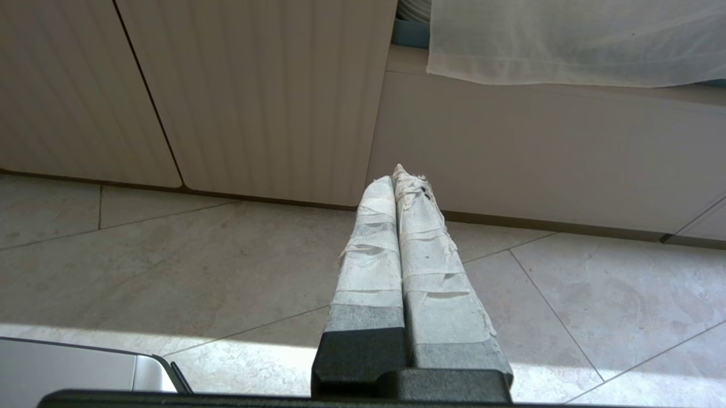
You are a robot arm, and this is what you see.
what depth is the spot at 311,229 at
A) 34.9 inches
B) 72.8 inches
A
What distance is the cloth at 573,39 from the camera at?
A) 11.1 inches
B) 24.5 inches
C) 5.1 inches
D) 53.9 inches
B
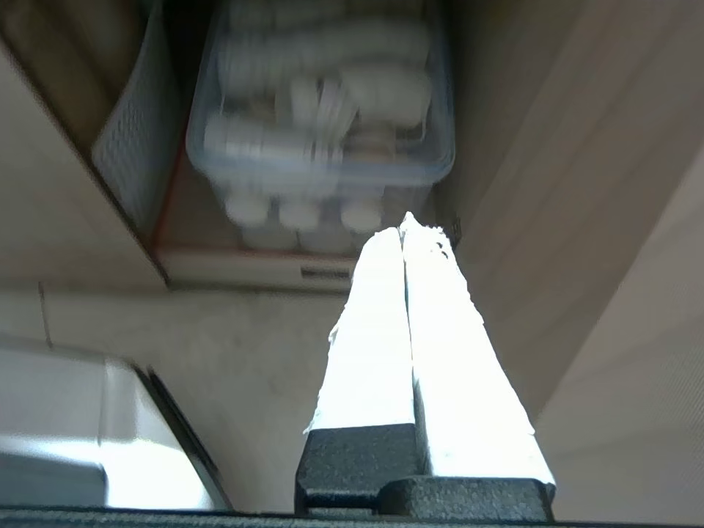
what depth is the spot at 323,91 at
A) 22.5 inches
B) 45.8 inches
A
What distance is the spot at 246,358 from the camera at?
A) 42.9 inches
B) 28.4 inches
B
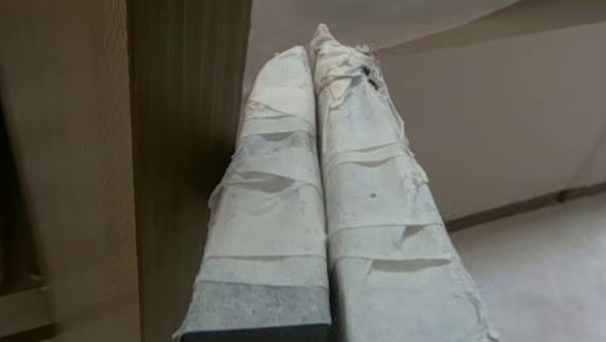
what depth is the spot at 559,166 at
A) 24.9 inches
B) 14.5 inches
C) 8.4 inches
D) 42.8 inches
D
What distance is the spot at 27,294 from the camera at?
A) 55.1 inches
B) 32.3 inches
B
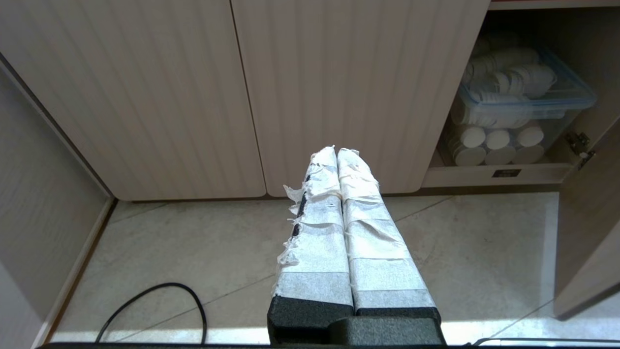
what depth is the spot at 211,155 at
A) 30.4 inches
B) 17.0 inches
A
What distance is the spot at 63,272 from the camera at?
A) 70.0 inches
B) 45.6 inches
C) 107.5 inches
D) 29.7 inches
D
